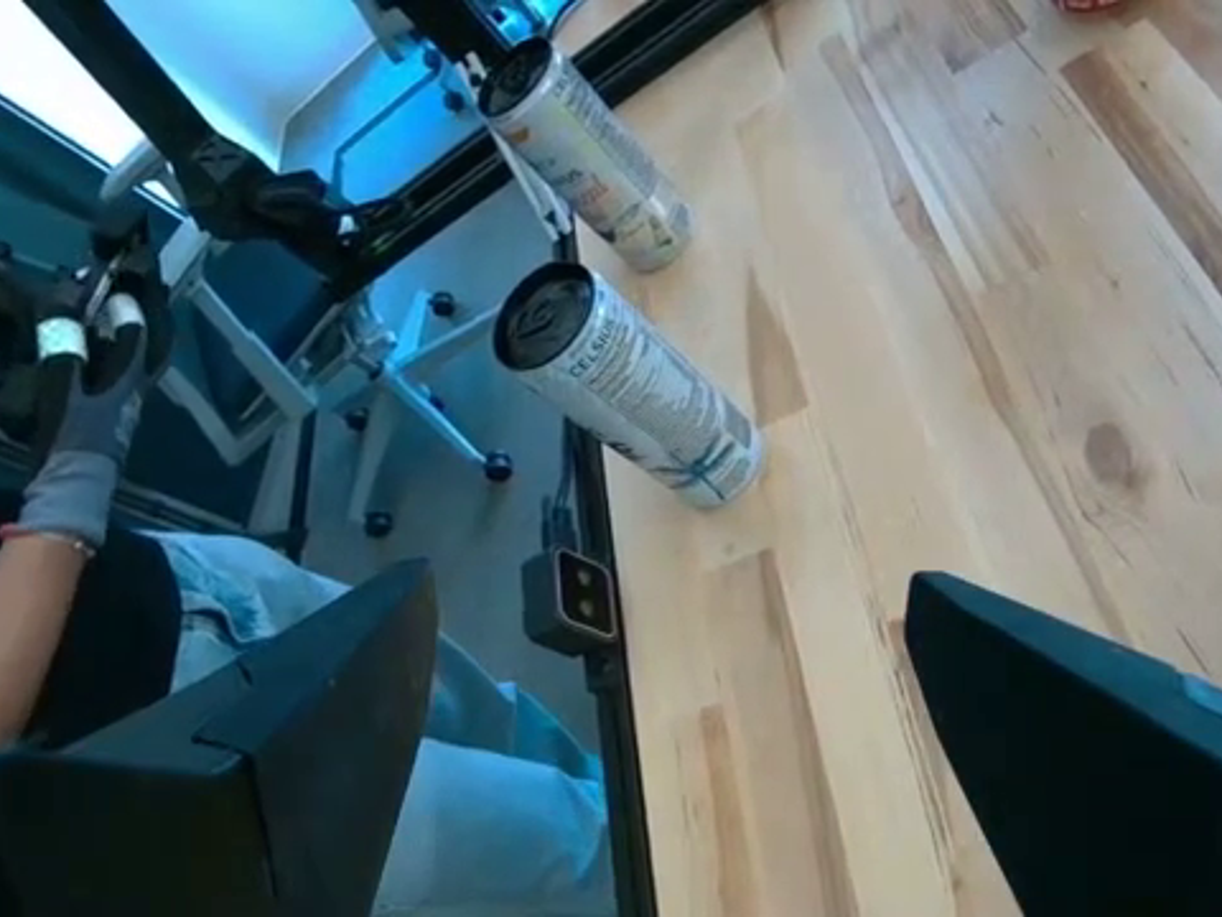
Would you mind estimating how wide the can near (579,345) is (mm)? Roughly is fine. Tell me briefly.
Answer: It measures about 54 millimetres.
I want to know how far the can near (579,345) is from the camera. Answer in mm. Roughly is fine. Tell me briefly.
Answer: That's 344 millimetres.
